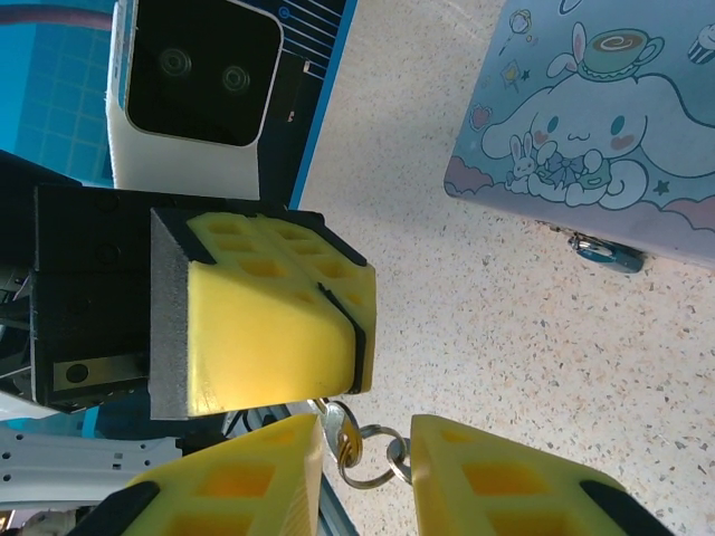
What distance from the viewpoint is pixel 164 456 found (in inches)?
18.87

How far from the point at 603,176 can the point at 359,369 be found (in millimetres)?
154

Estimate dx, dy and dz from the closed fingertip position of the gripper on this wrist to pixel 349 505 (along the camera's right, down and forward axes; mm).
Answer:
(-11, 196, 336)

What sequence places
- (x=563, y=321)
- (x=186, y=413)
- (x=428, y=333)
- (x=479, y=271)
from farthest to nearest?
(x=428, y=333), (x=479, y=271), (x=563, y=321), (x=186, y=413)

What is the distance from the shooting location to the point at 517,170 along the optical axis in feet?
0.751

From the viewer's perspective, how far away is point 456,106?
41.0 centimetres

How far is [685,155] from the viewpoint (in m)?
0.159

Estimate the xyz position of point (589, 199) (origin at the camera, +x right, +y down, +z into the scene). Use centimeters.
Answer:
(10.0, -3.2, 19.0)

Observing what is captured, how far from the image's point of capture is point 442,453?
72 millimetres

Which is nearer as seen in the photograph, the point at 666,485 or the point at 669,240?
the point at 669,240

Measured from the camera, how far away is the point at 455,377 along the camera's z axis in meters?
0.342

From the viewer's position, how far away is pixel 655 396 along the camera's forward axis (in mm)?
218

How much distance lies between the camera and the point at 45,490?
1.320 ft

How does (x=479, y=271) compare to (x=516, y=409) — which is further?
(x=479, y=271)

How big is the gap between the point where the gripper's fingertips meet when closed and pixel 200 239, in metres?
0.059

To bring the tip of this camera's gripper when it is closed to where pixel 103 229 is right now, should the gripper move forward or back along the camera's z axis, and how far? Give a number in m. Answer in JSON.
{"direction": "forward", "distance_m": 0.032}

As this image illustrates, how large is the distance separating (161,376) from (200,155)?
7.3cm

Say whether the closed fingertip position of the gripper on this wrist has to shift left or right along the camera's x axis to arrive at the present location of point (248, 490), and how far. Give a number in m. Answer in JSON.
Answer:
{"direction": "left", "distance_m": 0.020}

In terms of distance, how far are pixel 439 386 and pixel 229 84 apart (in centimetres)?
28.7

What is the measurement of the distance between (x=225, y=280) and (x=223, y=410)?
0.091ft

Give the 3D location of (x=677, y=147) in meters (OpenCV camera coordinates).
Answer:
(0.119, -0.047, 0.162)

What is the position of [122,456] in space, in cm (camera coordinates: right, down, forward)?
(-24.8, 19.3, 45.4)

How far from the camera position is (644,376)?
225 mm

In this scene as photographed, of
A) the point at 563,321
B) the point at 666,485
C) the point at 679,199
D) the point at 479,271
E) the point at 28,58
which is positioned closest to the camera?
the point at 679,199

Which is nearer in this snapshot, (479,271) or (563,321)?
(563,321)

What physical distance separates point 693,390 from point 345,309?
202 mm

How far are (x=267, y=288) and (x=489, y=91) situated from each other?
0.224 m
